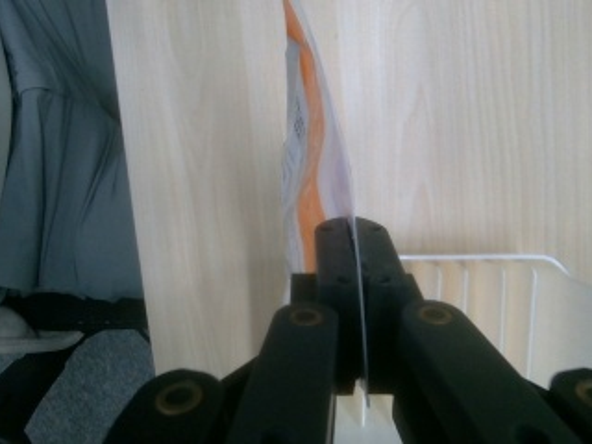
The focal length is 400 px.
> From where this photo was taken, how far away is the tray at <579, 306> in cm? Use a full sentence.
From the lens, the tray at <579, 306> is about 29.8 centimeters away.
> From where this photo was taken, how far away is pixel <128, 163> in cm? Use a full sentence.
From the lens, pixel <128, 163> is about 34.7 centimeters away.
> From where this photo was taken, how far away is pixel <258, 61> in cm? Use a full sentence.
From the lens, pixel <258, 61> is about 34.5 centimeters away.
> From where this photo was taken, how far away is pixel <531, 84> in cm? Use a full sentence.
From the lens, pixel <531, 84> is about 35.5 centimeters away.
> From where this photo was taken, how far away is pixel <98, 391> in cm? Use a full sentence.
From the lens, pixel <98, 391> is about 95.5 centimeters away.
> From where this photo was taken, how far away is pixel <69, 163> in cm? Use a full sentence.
From the lens, pixel <69, 163> is about 39.9 centimeters away.
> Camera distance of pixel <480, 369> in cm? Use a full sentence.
The distance from the camera to pixel <480, 369> comes out to 5.8 centimeters.
